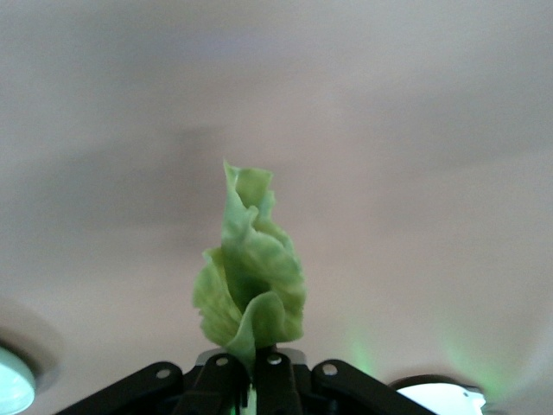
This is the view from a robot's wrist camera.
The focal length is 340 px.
<question>Point to the lettuce, then give the depth in cm.</question>
<answer>[249, 277], 12.9 cm</answer>
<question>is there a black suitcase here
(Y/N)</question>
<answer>N</answer>
<question>I'm wondering how far the spot at pixel [365, 189] is from the spot at pixel [476, 22].</question>
<answer>13.0 cm</answer>
<question>How much distance separates the camera from the spot at pixel [449, 241]?</question>
<answer>31.1 cm</answer>
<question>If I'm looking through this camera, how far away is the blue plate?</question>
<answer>I can't find the blue plate in this picture.</answer>
